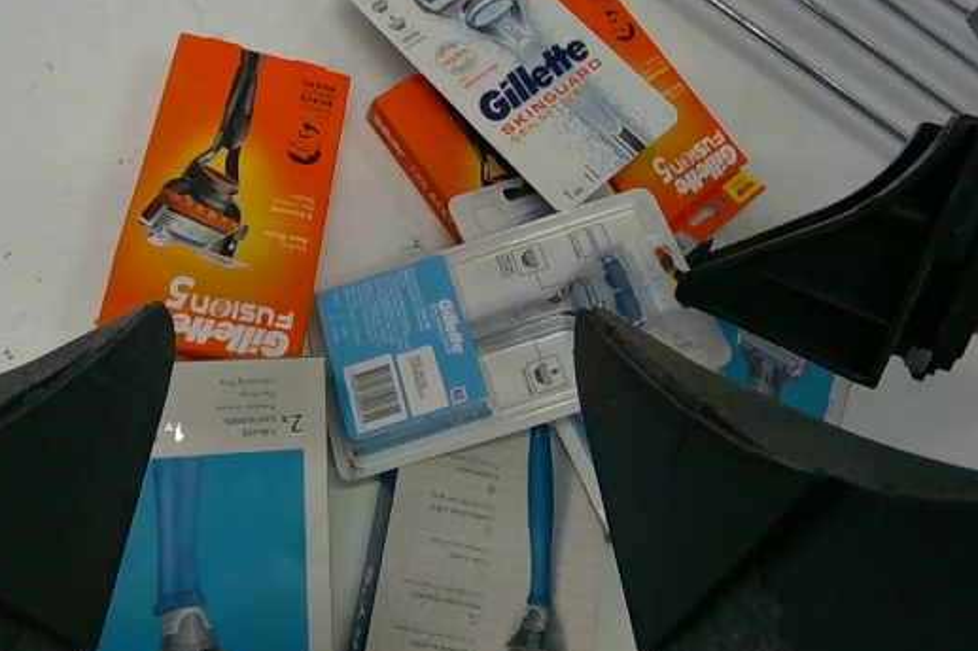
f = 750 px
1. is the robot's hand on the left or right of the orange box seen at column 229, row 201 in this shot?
right
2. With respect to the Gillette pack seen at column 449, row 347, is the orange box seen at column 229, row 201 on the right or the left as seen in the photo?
left
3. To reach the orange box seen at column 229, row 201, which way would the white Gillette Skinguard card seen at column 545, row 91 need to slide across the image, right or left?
left
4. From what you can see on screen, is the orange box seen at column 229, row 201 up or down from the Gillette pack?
up
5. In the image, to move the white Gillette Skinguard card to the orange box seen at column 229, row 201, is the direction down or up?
down
